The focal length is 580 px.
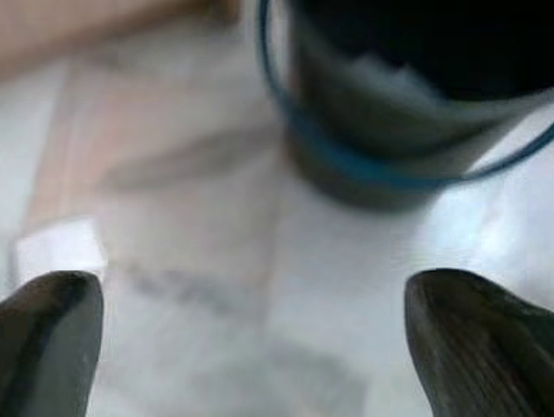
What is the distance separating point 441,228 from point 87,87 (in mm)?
509

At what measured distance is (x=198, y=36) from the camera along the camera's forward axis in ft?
2.773

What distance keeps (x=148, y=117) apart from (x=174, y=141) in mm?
53

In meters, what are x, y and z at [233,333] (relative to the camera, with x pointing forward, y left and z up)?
(0.657, 0.052, -0.145)

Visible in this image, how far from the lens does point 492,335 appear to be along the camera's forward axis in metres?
0.075

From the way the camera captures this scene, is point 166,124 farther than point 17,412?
Yes

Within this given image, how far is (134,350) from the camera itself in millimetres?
638

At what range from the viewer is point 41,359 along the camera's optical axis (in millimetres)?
63

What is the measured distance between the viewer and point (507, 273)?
717 mm

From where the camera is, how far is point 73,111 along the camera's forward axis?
0.769 metres

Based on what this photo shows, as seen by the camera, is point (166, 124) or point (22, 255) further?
point (166, 124)

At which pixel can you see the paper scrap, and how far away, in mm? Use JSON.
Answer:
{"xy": [60, 251], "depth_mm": 666}

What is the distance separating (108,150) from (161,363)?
0.295 meters

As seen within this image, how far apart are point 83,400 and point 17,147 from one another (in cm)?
73.4

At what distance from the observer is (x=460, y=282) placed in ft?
0.305

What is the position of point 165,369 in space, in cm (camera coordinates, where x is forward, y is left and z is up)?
(63.3, 12.8, -18.3)

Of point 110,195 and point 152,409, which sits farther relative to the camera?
point 110,195

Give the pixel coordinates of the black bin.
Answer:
[449,34]

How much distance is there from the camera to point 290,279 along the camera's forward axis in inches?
27.20
